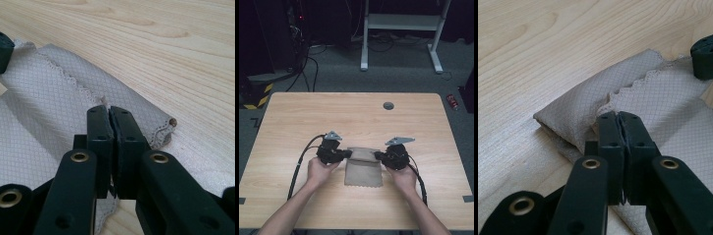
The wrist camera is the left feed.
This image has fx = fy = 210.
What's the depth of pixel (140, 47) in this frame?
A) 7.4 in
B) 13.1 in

A) 7.4 in

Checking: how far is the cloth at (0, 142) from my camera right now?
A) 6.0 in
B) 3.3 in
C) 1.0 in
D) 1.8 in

A) 6.0 in

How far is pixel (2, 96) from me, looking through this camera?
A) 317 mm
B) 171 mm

B) 171 mm

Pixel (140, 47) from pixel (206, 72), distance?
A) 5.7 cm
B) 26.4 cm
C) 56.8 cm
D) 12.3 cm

A) 5.7 cm

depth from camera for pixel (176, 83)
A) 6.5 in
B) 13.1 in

A) 6.5 in

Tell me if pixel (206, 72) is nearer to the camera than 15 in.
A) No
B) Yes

B) Yes

